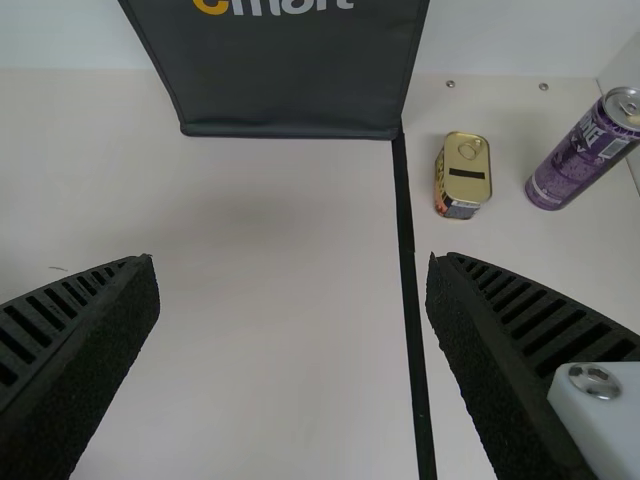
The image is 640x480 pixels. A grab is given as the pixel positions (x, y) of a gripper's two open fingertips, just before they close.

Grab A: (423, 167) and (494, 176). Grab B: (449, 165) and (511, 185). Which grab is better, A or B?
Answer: A

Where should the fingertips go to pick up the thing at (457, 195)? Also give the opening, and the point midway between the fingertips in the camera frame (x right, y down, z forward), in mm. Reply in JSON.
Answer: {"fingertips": [[423, 170], [494, 182]], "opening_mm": 90, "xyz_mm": [174, -79, 494]}

